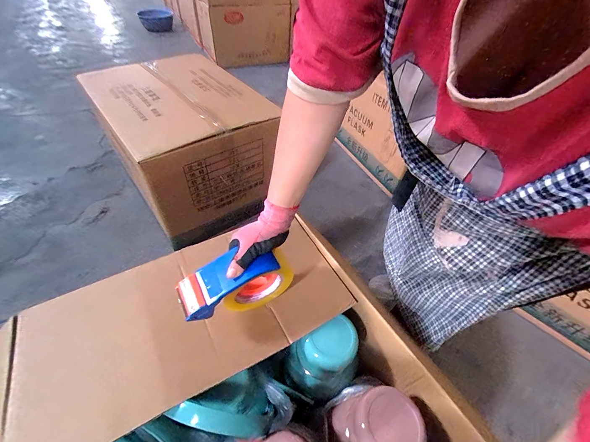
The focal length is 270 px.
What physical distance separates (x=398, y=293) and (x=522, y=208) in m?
0.465

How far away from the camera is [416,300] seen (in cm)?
56.3

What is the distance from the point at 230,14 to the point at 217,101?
1361 millimetres

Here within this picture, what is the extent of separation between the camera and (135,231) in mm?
1161

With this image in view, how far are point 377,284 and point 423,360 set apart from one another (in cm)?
55.2

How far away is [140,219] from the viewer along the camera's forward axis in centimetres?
117.8

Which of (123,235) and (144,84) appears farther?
(123,235)

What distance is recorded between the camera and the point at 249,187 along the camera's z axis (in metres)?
1.040

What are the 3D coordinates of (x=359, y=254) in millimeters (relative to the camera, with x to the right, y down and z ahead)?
(264, 137, 1103)

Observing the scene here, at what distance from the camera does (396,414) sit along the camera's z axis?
0.389m

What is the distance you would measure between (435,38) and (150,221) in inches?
49.60

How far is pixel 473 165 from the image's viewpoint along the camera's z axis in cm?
22.7

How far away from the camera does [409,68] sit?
0.751 feet

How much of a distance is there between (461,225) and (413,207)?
0.401 ft

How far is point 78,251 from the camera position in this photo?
1039mm

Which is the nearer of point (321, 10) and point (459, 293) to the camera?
point (321, 10)

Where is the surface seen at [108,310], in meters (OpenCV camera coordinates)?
(-0.331, 0.159, 0.477)

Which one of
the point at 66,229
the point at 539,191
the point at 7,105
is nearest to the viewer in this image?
the point at 539,191

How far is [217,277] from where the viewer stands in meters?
0.392

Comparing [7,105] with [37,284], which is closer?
[37,284]

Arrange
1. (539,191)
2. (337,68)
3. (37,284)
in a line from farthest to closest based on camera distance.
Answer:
(37,284)
(337,68)
(539,191)

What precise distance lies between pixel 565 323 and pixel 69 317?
1.311 metres

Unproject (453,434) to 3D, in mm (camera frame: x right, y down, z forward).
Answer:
(231, 312, 392)
